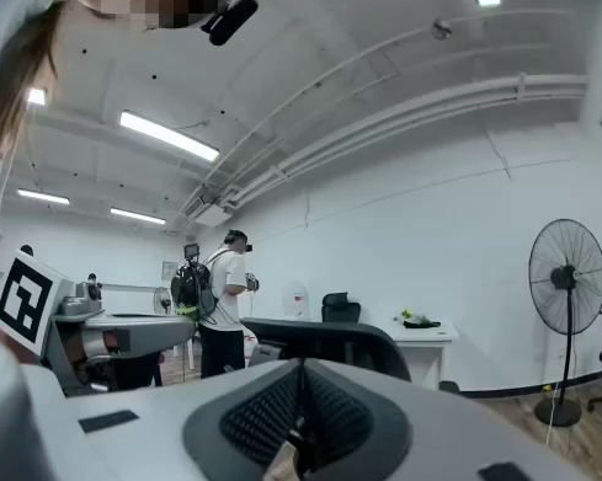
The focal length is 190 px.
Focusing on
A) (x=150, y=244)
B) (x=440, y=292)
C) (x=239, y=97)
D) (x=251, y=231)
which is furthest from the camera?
(x=150, y=244)

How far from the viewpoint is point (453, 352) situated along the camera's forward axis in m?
1.22

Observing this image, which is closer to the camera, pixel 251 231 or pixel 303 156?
pixel 303 156

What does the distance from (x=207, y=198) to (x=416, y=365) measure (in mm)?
4267

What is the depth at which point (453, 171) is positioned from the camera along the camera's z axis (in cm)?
165.6

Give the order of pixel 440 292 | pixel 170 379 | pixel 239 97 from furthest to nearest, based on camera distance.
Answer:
pixel 239 97, pixel 170 379, pixel 440 292

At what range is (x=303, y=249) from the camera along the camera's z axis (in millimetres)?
2697

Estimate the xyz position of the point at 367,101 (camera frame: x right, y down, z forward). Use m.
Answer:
(0.950, -2.076, 2.361)

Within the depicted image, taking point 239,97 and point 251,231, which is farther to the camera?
point 251,231

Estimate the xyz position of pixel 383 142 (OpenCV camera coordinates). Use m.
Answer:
(1.115, -1.382, 2.319)

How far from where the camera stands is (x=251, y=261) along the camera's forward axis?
11.298 ft

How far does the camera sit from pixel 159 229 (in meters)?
4.71

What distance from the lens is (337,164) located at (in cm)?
271.9

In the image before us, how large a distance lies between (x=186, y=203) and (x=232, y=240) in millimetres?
2520

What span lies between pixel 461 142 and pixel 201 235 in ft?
20.89

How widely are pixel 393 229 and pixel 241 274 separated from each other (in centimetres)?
164.5

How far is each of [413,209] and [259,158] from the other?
8.354 feet

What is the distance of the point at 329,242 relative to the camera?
96.14 inches

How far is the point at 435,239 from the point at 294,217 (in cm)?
201.0

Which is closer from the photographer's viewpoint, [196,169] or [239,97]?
[239,97]

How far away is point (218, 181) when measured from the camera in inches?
138.18

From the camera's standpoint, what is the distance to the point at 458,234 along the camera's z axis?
1499 mm

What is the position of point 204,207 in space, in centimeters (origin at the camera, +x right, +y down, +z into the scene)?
(-198.7, -72.4, 363.5)
